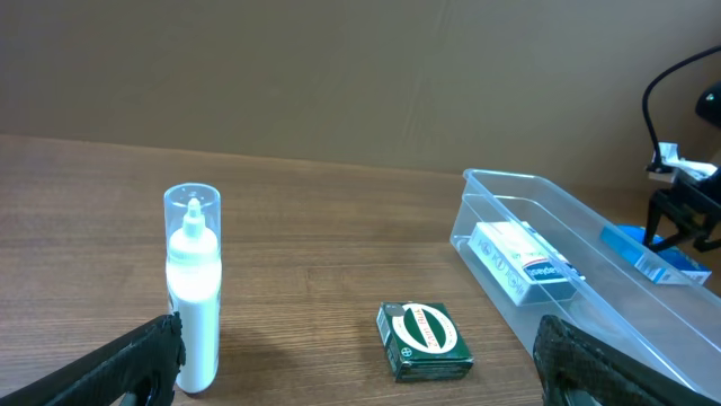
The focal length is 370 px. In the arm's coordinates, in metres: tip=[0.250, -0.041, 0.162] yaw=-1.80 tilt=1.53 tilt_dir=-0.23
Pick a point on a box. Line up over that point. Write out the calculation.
Box: at (521, 262)
Where the gripper would land: below the image
Gap right in the image ~ 0.179 m
Gap up in the image ~ 0.217 m
Image right, in the arm's axes = (cos(yaw), sin(yaw)) = (cos(-1.80), sin(-1.80)) = (-0.227, -0.974)
Image up, in the arm's axes = (-sin(yaw), cos(yaw)) = (0.974, -0.227)
Move = gap right * image right + gap up * image up = 0.179 * (-0.227, -0.974) + 0.217 * (0.974, -0.227) = (0.171, -0.224) m
Goal = tip + move = (0.250, -0.041) + (0.171, -0.224) = (0.421, -0.265) m
Distance to move = sqrt(0.171**2 + (-0.224)**2) = 0.282 m
Already lined up (within 0.02 m)? 0.282 >= 0.02, so no
